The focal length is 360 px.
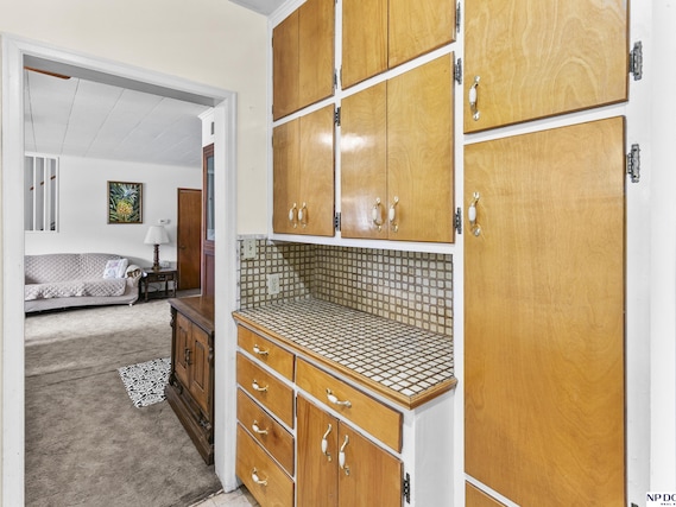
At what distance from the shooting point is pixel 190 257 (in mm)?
7642

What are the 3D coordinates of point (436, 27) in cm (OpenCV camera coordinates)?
(32, -73, 119)

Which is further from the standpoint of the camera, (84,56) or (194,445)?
(194,445)

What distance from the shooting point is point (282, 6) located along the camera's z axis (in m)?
1.88

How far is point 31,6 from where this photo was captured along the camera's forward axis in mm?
1333

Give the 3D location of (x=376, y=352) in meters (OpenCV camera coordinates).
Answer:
(0.14, 0.37, 1.39)

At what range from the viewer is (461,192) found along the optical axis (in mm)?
1132

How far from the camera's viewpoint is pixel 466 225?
3.68ft

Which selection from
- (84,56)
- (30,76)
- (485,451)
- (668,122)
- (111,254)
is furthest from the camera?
(111,254)

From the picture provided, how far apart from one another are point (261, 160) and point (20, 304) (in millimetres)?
1254

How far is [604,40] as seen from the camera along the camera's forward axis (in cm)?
83

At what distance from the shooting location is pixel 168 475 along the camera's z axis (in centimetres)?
203

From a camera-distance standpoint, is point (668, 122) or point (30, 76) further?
point (30, 76)

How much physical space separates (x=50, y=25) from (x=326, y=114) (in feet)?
3.72

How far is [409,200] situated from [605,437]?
825mm

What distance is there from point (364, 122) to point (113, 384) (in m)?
3.20

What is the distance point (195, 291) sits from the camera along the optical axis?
7578mm

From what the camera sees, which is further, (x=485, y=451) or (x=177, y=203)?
(x=177, y=203)

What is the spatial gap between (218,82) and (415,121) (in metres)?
1.12

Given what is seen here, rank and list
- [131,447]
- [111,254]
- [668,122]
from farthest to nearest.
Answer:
[111,254]
[131,447]
[668,122]

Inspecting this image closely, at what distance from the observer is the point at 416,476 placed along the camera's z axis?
3.43 feet

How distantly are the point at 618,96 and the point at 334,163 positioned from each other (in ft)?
3.33

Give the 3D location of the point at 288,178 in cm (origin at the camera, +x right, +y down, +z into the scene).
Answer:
(-26, -39, 189)
